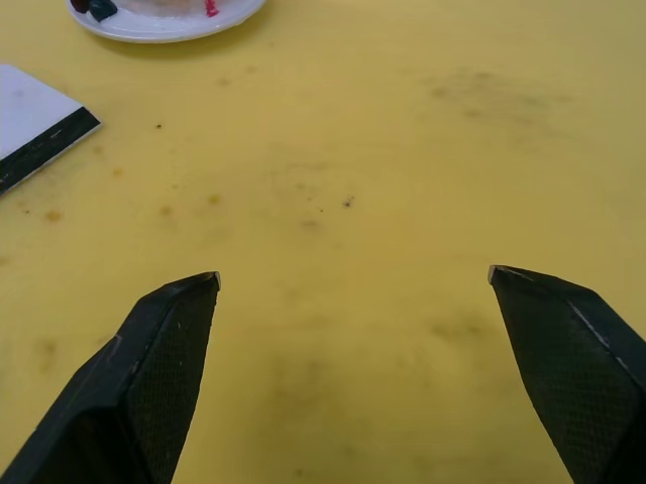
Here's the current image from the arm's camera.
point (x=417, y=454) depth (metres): 0.107
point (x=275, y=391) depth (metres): 0.118
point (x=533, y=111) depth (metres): 0.197
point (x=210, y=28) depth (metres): 0.211
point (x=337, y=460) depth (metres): 0.108
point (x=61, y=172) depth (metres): 0.171
